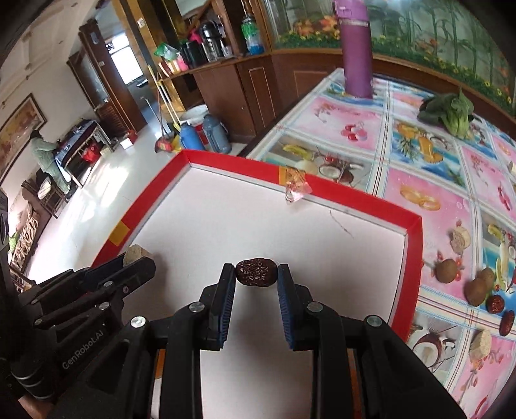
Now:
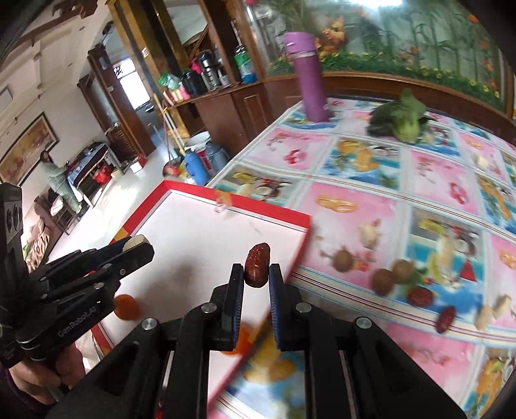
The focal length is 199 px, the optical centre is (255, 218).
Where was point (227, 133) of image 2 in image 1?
[227, 106]
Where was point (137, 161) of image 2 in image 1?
[127, 137]
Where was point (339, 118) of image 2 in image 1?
[383, 97]
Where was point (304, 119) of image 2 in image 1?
[344, 92]
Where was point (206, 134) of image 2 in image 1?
[204, 107]
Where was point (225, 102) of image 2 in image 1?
[228, 74]
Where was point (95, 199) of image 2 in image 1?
[84, 178]
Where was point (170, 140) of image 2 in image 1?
[164, 114]
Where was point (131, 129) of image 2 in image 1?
[121, 104]
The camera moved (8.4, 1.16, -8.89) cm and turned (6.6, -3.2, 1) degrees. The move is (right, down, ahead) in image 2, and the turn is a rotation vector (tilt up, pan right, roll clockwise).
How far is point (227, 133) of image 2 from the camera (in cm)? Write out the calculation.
Same point in image 1: (227, 106)
Lens distortion: too large to triangulate
Estimated depth ≈ 152.1 cm
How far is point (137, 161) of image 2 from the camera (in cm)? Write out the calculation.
Same point in image 1: (127, 137)
Lens distortion: too large to triangulate
Estimated depth ≈ 274.2 cm
